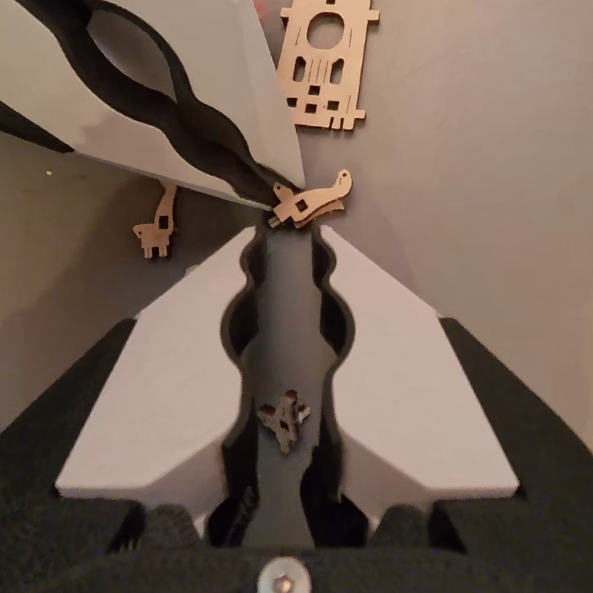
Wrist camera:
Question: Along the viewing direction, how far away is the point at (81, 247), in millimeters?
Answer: 179 mm

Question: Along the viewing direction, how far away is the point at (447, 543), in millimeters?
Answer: 64 mm

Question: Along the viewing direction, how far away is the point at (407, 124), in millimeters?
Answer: 146 mm

